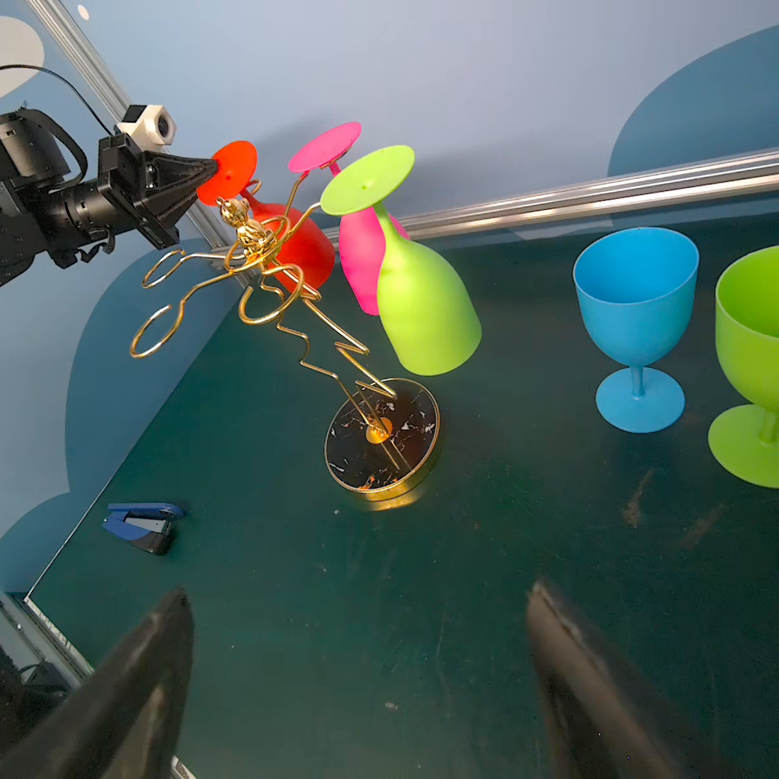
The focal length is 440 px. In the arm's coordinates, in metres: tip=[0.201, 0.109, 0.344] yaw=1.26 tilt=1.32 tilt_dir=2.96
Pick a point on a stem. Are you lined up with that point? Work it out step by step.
Stem: at (772, 426)
Where the gripper would land if lowered vertically: (560, 776)
Offset right in the image ≈ 0.233 m
Offset up in the image ≈ 0.184 m
Image right, in the arm's axes = (cos(yaw), sin(yaw)) = (cos(1.26), sin(1.26)) = (0.306, 0.952)
Image up, in the arm's axes = (-sin(yaw), cos(yaw)) = (-0.952, 0.306)
Move = offset right × image right + offset up × image up = 0.233 × (0.306, 0.952) + 0.184 × (-0.952, 0.306) = (-0.104, 0.278) m
New position = tip + move = (0.201, 0.109) + (-0.104, 0.278) = (0.097, 0.387) m
Distance to move = √((-0.104)² + 0.278²) = 0.297 m
Lined up (within 0.02 m)? 0.297 ≥ 0.02, so no
